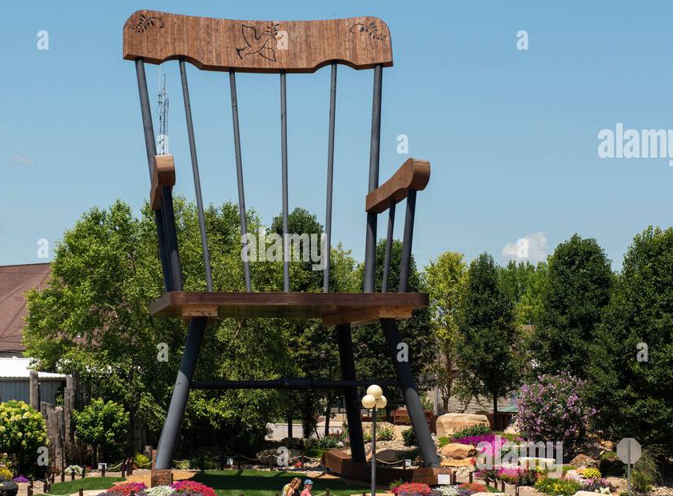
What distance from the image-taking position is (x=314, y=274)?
60153mm

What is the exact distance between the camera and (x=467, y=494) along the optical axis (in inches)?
1312

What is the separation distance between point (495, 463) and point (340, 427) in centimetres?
3564

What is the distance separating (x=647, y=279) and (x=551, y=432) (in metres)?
8.12

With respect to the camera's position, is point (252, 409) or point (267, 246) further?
point (267, 246)

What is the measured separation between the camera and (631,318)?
3977 centimetres

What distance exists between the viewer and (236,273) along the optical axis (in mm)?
47558

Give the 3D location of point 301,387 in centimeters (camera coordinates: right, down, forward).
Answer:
(-106, 426, 3361)

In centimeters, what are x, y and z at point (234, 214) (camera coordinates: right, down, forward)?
(-689, -224, 7444)

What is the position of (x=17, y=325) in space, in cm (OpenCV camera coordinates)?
(-2037, 492, 6960)

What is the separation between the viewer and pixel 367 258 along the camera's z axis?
1320 inches

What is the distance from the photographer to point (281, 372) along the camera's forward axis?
1843 inches

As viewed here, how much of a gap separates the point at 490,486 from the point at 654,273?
1006 cm

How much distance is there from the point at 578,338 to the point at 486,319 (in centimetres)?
1053

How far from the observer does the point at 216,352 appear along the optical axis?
4820cm

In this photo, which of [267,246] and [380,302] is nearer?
[380,302]

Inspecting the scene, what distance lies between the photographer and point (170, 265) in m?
31.6

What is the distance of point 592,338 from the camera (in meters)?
59.4

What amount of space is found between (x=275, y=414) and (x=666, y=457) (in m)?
16.6

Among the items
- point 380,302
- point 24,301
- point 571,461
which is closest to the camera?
point 380,302

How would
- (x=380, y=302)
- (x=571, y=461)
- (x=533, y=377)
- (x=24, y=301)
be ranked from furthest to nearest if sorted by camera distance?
(x=24, y=301) → (x=533, y=377) → (x=571, y=461) → (x=380, y=302)

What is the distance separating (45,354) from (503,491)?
21.8 meters

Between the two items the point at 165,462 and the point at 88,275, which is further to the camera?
the point at 88,275
